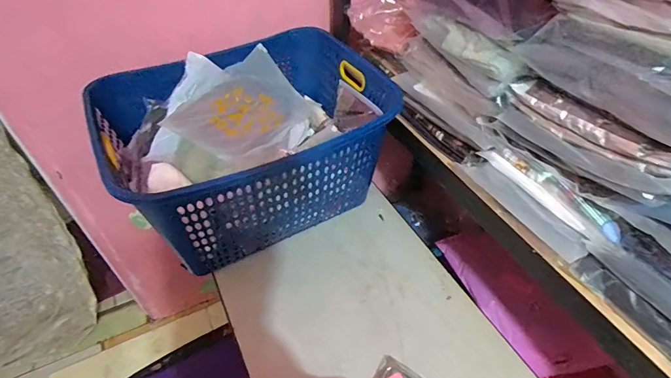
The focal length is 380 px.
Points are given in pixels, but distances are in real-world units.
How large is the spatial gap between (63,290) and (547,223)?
154.8 cm

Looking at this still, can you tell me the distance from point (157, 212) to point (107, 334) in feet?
3.478

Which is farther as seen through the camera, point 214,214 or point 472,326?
point 472,326

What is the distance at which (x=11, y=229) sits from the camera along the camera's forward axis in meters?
1.124

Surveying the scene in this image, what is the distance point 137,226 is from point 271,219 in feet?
1.994

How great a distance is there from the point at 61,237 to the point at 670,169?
1.495 meters

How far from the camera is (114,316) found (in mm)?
1417

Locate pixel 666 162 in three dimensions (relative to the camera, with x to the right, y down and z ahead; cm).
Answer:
(42.0, -3.4, 48.8)

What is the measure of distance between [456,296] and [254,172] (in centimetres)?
47.6

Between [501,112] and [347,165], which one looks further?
[347,165]

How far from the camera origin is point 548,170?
2.094ft

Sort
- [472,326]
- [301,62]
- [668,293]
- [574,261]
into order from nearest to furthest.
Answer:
1. [668,293]
2. [574,261]
3. [472,326]
4. [301,62]

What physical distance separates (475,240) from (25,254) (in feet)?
4.626

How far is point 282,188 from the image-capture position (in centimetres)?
69.9

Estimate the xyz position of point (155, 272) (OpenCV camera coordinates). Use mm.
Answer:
(-606, 281, 1295)

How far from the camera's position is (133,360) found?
4.368 feet

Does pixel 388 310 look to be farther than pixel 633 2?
Yes

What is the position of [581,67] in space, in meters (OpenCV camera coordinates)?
(0.342, -0.170, 0.535)

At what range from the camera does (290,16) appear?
1.192 metres

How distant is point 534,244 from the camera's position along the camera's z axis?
66.7 cm

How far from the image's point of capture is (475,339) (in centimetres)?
73.1

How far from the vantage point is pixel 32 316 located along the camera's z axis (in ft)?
4.492

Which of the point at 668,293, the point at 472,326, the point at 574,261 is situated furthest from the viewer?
the point at 472,326
